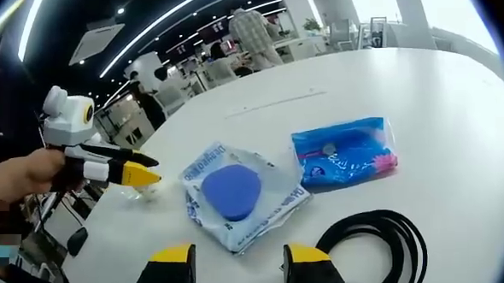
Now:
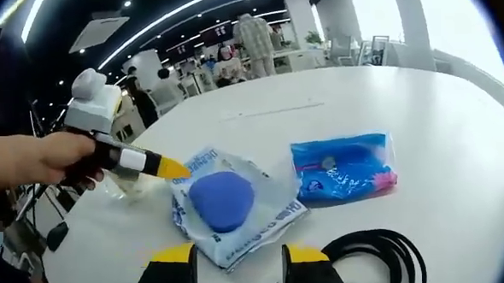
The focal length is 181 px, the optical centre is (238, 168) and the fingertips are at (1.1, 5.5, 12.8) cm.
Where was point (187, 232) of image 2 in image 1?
[201, 223]
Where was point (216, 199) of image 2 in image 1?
[226, 191]
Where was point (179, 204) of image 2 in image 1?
[193, 199]
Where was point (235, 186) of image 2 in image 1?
[243, 178]
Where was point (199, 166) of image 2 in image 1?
[209, 161]
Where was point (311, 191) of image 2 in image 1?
[313, 177]
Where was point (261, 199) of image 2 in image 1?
[268, 187]
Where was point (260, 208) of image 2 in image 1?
[267, 195]
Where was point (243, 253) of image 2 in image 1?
[252, 237]
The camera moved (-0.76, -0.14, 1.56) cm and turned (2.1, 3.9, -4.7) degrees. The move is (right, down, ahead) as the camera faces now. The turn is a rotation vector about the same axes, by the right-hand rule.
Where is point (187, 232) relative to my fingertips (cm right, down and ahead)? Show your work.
In image 1: (201, 223)
Lens distortion: small
Without the rotation = (201, 223) rotated by (-2.1, -3.9, 4.7) degrees = (183, 228)
Disparity in x = 183 - 187 = -4 px, too small to triangulate
Depth ≈ 19.9 cm
Right of the camera ≈ -6.0 cm
Down from the camera ≈ 7.5 cm
From the fingertips = (right, down, depth) - fingertips = (-6.0, 7.5, 19.9) - (1.1, 5.5, 12.8) = (-7.1, 2.0, 7.1) cm
Between the fingers? no
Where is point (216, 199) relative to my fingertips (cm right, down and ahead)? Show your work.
In image 1: (226, 191)
Lens distortion: small
Without the rotation = (226, 191) rotated by (-2.1, -3.9, 4.7) degrees = (211, 196)
Disparity in x = 211 - 216 = -5 px, too small to triangulate
Depth ≈ 22.6 cm
Right of the camera = (x - centre x) × depth / focal length = (216 - 238) × 22.6 / 181 = -2.7 cm
Down from the camera = (y - centre y) × depth / focal length = (199 - 168) × 22.6 / 181 = 3.9 cm
From the fingertips = (right, down, depth) - fingertips = (-2.7, 3.9, 22.6) - (1.1, 5.5, 12.8) = (-3.8, -1.6, 9.8) cm
Between the fingers? no
